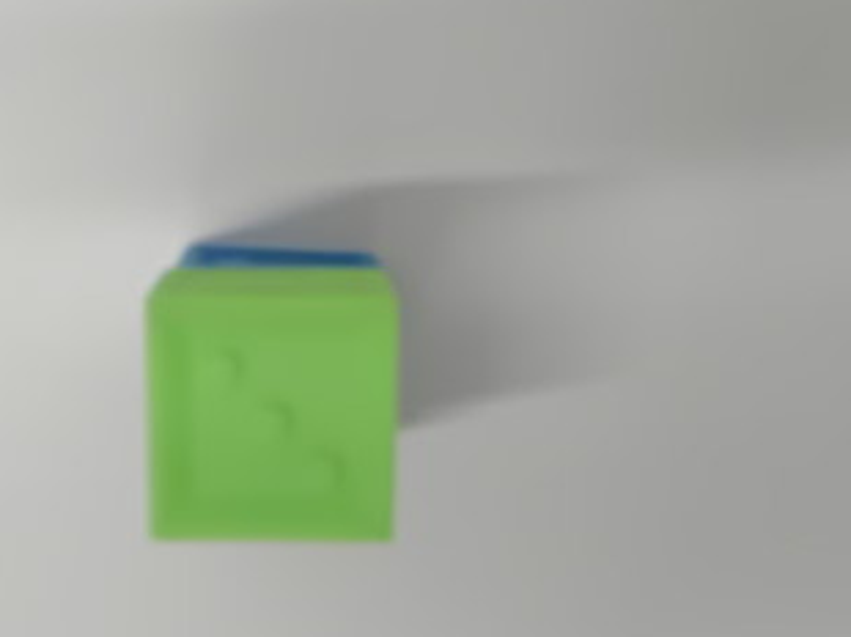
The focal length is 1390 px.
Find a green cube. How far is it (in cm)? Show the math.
Location: (273, 361)
Opposite edges: (149, 403), (396, 403)
Size in pixels = 396 - 149 = 247 px
Actual size ≈ 5.2 cm
Distance from the camera = focal length · actual size / size in pixels = 1390 · 5.2 / 247 = 29.3 cm
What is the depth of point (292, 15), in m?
0.373
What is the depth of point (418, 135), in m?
0.382
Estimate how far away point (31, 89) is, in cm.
38.0
